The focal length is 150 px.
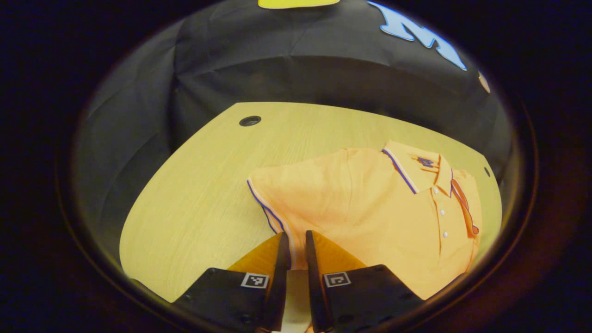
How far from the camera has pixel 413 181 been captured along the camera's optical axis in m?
0.187

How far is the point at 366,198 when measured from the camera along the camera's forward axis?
0.567 feet

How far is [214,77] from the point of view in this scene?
39.4 centimetres

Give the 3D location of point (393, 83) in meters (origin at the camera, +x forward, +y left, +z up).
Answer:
(0.291, -0.289, 0.296)

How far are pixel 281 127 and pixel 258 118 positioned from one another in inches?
3.20

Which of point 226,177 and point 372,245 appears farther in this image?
point 226,177

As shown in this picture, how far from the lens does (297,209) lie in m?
0.167

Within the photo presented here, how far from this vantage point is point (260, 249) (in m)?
0.106

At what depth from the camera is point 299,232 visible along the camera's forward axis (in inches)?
5.65

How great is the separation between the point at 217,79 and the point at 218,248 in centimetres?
60.2

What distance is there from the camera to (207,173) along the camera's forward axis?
8.33 inches

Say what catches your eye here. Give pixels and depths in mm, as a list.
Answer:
- striped sleeve cuff [270, 213]: 159 mm

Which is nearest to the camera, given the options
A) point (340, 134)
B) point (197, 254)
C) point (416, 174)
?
point (197, 254)

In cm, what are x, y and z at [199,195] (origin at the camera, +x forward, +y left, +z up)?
(18.1, 14.3, -4.2)

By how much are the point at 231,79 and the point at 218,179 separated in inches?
17.59

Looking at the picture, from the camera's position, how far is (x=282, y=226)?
0.147 m

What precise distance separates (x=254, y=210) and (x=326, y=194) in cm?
9.2

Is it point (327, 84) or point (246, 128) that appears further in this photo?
point (327, 84)
